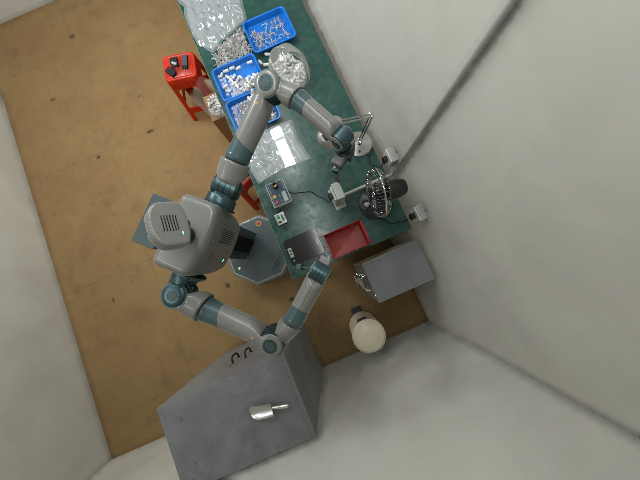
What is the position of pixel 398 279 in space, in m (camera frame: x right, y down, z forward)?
(0.516, 0.260, 1.624)

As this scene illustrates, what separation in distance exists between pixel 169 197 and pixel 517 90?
2.65 metres

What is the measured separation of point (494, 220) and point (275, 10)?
193.0cm

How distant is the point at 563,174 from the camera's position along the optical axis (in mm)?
597

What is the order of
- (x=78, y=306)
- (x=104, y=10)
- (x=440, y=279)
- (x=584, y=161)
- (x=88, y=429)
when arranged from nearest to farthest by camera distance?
(x=584, y=161), (x=440, y=279), (x=88, y=429), (x=78, y=306), (x=104, y=10)

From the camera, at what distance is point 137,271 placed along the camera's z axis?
2.34 metres

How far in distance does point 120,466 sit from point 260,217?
226.5 centimetres

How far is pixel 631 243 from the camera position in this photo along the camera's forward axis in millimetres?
524

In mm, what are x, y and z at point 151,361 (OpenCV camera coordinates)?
(-1532, 1105, 2247)

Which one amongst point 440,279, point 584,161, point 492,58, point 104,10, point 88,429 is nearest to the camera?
point 584,161

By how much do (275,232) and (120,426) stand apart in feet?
7.74

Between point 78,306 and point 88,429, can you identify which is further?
point 78,306

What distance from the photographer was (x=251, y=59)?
1.68m

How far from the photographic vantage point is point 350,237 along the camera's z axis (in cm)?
153.1

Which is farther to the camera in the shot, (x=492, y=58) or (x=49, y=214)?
(x=49, y=214)

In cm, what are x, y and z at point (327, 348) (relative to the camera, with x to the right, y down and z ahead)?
(6.7, 96.3, 219.5)

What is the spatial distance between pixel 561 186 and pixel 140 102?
3.33 m

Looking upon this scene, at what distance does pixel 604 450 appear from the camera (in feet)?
2.31

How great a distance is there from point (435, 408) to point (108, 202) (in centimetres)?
311.9

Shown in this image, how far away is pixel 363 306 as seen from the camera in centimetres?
221.9

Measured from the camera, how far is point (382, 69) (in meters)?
1.18

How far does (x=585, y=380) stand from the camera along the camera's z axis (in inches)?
31.29

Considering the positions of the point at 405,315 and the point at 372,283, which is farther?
the point at 405,315
